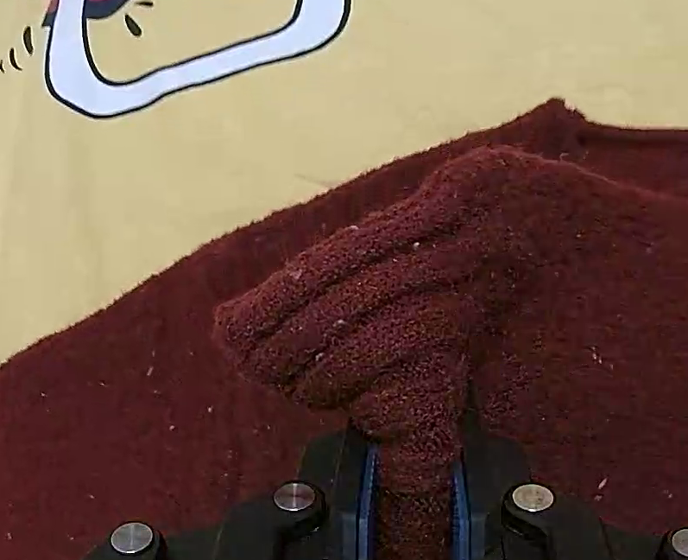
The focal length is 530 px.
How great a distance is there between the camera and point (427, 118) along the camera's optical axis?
0.241 m

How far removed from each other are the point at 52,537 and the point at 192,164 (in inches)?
7.54

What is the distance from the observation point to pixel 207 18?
12.42 inches

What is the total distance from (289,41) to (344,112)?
0.072m

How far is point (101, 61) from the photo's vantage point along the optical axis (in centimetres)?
32.4

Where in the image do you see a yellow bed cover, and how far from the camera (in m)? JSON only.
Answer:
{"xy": [533, 17], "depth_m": 0.256}

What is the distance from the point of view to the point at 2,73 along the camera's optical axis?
37.1cm

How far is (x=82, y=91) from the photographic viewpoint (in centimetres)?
31.5

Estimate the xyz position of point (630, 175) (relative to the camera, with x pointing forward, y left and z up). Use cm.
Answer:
(18.9, -11.5, 4.2)

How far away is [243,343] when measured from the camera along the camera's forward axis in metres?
0.115

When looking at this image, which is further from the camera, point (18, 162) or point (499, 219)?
point (18, 162)

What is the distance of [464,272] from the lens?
4.52 inches

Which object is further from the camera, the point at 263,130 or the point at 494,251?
the point at 263,130

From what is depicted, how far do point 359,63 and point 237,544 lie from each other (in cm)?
25.0

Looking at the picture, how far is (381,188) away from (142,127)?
157 millimetres

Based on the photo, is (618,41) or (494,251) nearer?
(494,251)

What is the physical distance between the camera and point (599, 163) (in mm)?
192

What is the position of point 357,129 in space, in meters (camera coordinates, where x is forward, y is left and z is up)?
(0.247, -0.006, 0.072)
